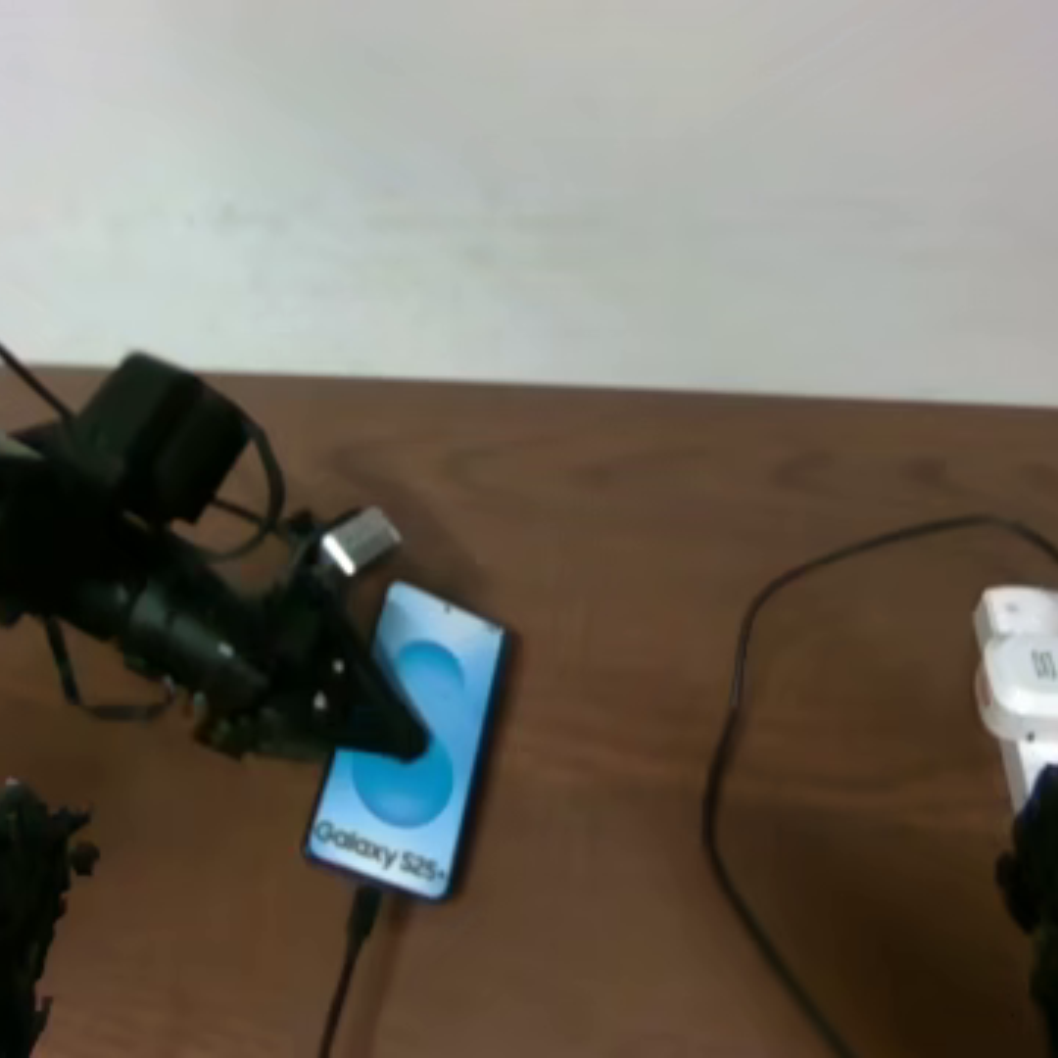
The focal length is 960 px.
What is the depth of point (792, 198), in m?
0.62
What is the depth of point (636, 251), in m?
0.67
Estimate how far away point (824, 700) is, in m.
0.53
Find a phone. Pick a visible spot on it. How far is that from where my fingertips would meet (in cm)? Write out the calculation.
Where the fingertips would meet: at (511, 874), depth ≈ 9.5 cm
Phone: at (395, 803), depth ≈ 46.4 cm
Forward = object depth - fingertip depth = 46.4 - 9.5 = 36.9 cm
Right of the fingertips ≈ -5.7 cm
Down from the fingertips ≈ 10.1 cm
Total distance = √(forward² + right² + down²) = √(36.9² + (-5.7)² + 10.1²) = 38.7 cm
